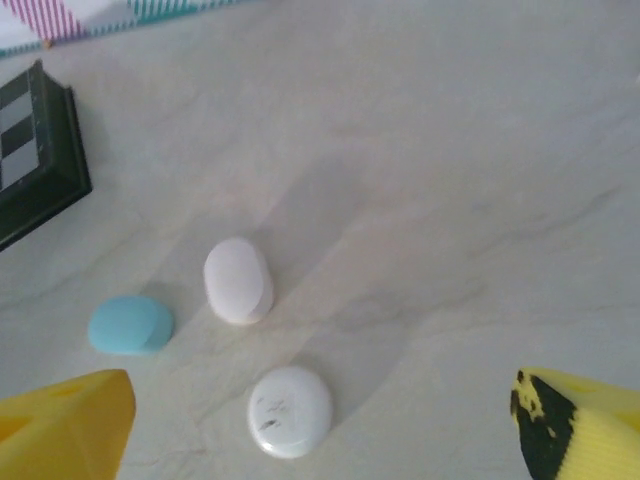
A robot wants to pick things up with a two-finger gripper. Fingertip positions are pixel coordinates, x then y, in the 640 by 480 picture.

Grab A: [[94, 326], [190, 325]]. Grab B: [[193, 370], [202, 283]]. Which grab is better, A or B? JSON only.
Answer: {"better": "A", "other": "misses"}

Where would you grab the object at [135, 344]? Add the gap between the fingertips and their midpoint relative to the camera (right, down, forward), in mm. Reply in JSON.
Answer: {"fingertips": [[131, 371], [146, 288]], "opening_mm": 62, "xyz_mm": [-131, 65, 291]}

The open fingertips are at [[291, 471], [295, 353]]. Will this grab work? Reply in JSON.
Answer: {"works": true}

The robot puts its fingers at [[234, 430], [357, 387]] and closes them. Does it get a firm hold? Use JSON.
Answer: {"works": false, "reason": "slips"}

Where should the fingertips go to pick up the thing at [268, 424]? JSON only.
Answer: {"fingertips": [[288, 476], [295, 349]]}

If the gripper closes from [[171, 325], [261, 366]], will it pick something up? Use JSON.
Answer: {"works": false, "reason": "misses"}

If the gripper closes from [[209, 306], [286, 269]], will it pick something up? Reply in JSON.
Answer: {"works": true}

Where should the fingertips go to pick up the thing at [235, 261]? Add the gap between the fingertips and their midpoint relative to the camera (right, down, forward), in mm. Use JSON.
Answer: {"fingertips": [[208, 305], [286, 265]], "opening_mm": 64, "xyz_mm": [-48, 31, 276]}

